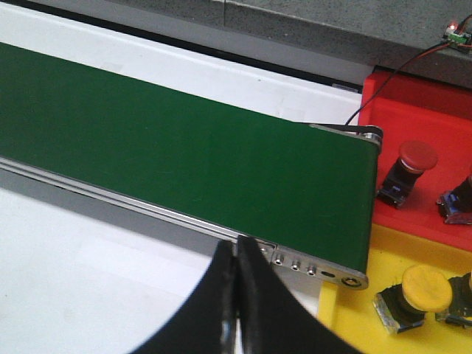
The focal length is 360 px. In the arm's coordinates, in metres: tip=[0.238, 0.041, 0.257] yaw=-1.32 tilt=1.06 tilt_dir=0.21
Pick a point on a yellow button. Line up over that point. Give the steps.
Yellow button: pixel (417, 292)
Going straight down, the gripper lands: below the image
Error right in the image: about 0.147 m
Error up in the image: about 0.058 m
Image right, in the arm's axes = (cos(yaw), sin(yaw)) = (cos(-1.32), sin(-1.32)) = (0.248, -0.969)
Image up, in the arm's axes = (-sin(yaw), cos(yaw)) = (0.969, 0.248)
Move = error right * image right + error up * image up = 0.147 * (0.248, -0.969) + 0.058 * (0.969, 0.248) = (0.093, -0.128) m
New position = tip + move = (0.238, 0.041) + (0.093, -0.128) = (0.331, -0.087) m
Distance to move = sqrt(0.093^2 + (-0.128)^2) = 0.158 m
Lined up before the move (within 0.02 m)? 0.158 >= 0.02, so no
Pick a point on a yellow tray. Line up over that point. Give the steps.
Yellow tray: pixel (413, 332)
Going straight down, the gripper lands: below the image
Error right in the image: about 0.174 m
Error up in the image: about 0.050 m
Image right, in the arm's axes = (cos(yaw), sin(yaw)) = (cos(-1.32), sin(-1.32)) = (0.248, -0.969)
Image up, in the arm's axes = (-sin(yaw), cos(yaw)) = (0.969, 0.248)
Move = error right * image right + error up * image up = 0.174 * (0.248, -0.969) + 0.050 * (0.969, 0.248) = (0.092, -0.156) m
New position = tip + move = (0.238, 0.041) + (0.092, -0.156) = (0.330, -0.115) m
Distance to move = sqrt(0.092^2 + (-0.156)^2) = 0.181 m
Lined up before the move (within 0.02 m)? 0.181 >= 0.02, so no
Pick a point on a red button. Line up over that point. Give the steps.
Red button: pixel (407, 169)
Going straight down, the gripper lands: below the image
Error right in the image: about 0.183 m
Error up in the image: about 0.187 m
Image right, in the arm's axes = (cos(yaw), sin(yaw)) = (cos(-1.32), sin(-1.32)) = (0.248, -0.969)
Image up, in the arm's axes = (-sin(yaw), cos(yaw)) = (0.969, 0.248)
Move = error right * image right + error up * image up = 0.183 * (0.248, -0.969) + 0.187 * (0.969, 0.248) = (0.227, -0.131) m
New position = tip + move = (0.238, 0.041) + (0.227, -0.131) = (0.465, -0.090) m
Distance to move = sqrt(0.227^2 + (-0.131)^2) = 0.262 m
Lined up before the move (within 0.02 m)? 0.262 >= 0.02, so no
